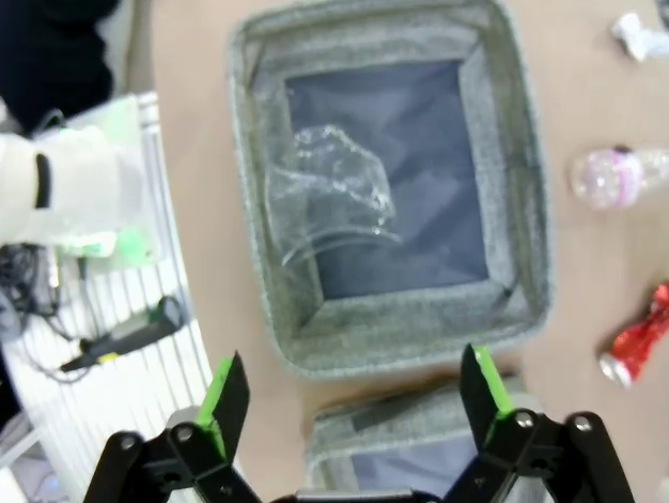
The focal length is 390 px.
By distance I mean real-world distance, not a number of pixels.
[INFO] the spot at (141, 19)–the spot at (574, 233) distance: 1313 millimeters.
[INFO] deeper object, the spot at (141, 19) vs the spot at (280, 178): The spot at (141, 19).
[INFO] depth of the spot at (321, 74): 330 millimeters.
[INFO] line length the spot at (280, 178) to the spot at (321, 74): 102 millimeters.
